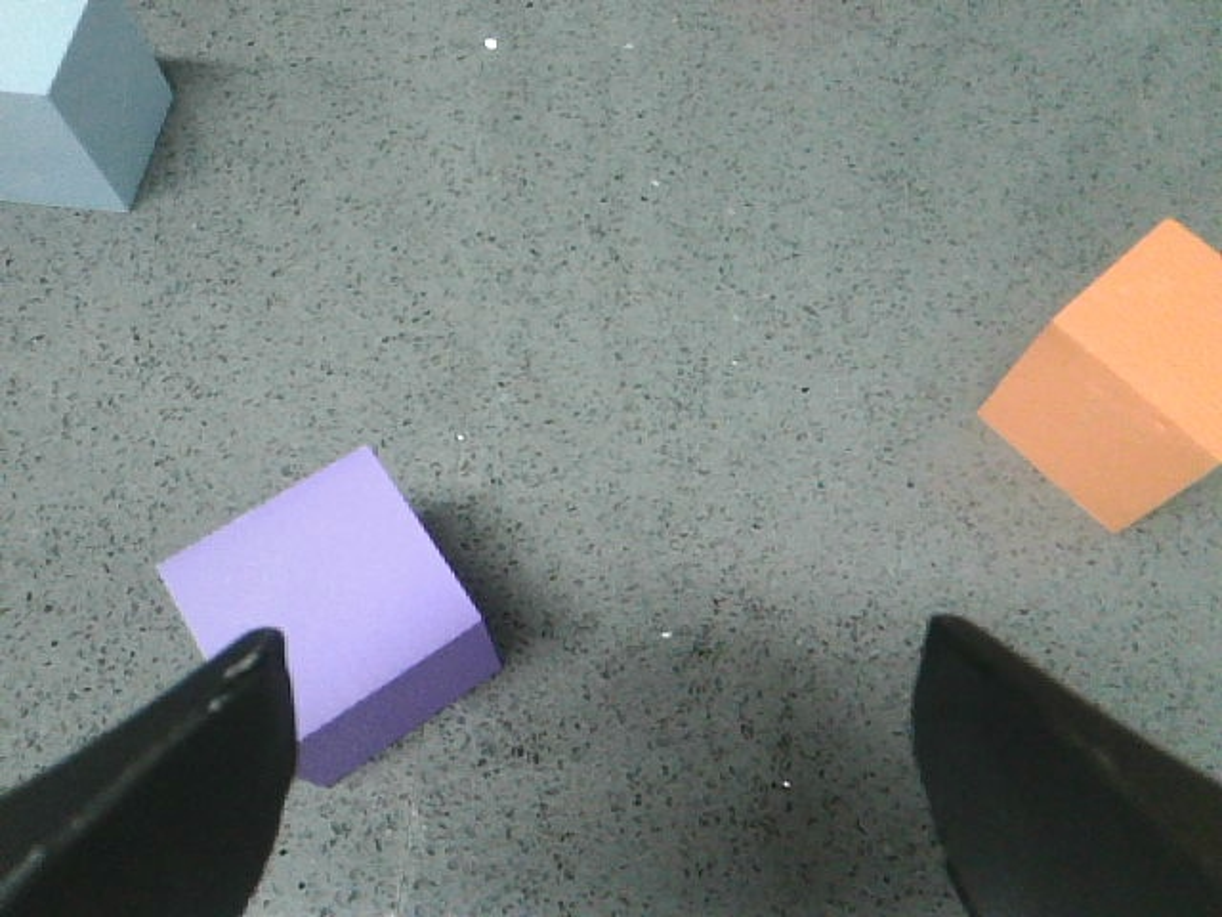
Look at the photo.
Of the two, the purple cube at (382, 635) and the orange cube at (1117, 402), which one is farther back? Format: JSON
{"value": "orange cube"}
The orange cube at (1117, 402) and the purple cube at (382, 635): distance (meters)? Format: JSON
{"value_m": 0.217}
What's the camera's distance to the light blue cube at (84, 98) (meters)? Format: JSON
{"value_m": 0.324}
